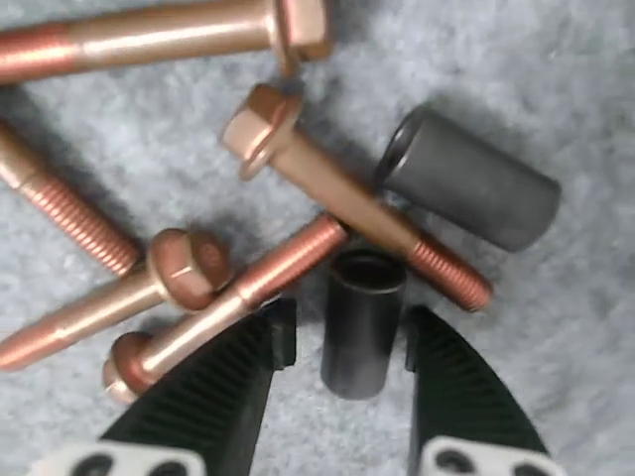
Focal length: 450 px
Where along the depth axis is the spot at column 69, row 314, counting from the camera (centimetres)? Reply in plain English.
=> Looks like 11.4 cm.
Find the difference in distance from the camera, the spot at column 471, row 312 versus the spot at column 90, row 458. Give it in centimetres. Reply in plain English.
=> About 4.4 cm.
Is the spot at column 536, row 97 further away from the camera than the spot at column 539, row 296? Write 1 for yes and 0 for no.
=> 0
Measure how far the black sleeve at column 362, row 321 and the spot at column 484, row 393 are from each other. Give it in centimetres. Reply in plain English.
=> That's roughly 2.9 cm.
